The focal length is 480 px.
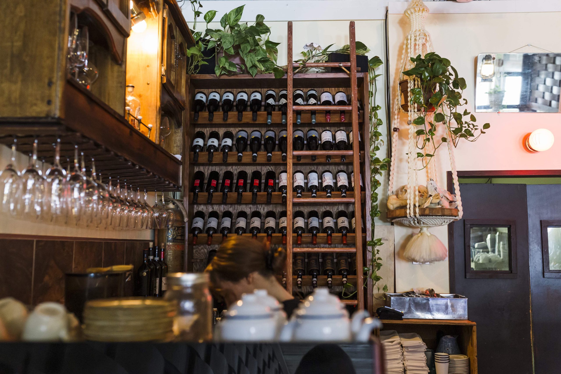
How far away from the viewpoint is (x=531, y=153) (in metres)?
3.85

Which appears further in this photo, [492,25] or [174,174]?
[492,25]

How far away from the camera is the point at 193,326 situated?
1.08 metres

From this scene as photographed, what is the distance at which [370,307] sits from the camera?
11.3 ft

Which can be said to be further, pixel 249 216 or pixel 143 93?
pixel 249 216

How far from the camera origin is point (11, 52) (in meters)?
1.36

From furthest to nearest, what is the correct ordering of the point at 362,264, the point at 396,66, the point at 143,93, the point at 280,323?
1. the point at 396,66
2. the point at 362,264
3. the point at 143,93
4. the point at 280,323

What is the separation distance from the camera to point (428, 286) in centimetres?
376

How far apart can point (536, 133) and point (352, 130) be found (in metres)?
1.50

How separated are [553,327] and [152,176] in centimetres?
338

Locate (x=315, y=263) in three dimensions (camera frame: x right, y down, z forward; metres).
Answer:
(0.26, 0.56, 3.54)

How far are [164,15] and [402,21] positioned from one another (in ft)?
7.24

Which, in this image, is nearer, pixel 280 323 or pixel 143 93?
pixel 280 323

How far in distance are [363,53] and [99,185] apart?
9.07ft

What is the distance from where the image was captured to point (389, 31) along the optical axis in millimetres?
3998

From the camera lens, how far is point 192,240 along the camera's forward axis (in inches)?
138

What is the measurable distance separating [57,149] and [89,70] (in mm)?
378

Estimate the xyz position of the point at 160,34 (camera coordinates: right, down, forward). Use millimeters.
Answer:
(-627, -798, 2529)

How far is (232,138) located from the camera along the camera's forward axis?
12.5 ft

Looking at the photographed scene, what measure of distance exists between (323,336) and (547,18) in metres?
4.00

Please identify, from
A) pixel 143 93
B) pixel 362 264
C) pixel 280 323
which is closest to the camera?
pixel 280 323

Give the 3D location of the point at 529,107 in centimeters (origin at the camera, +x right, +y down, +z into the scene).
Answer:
(201, -64, 390)

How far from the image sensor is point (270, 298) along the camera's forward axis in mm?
1121
